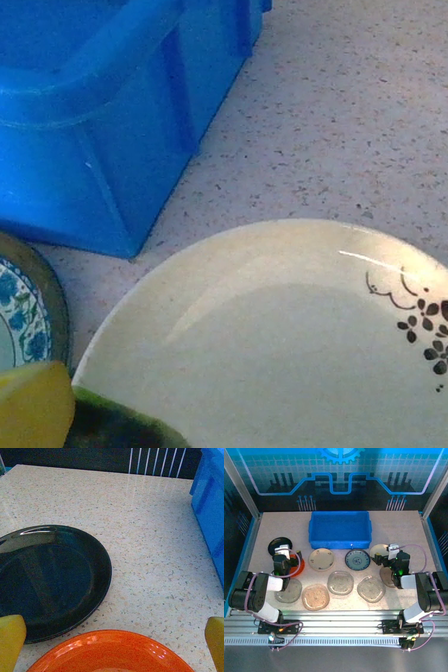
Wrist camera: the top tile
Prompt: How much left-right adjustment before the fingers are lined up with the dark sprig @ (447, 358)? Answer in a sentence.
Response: Measured sideways from the fingers, the position of the dark sprig @ (447, 358) is 5.6 cm to the right.

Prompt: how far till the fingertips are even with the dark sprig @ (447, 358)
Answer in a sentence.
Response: Depth-wise, along the approach, the dark sprig @ (447, 358) lies in front of the fingers by 6.4 cm.

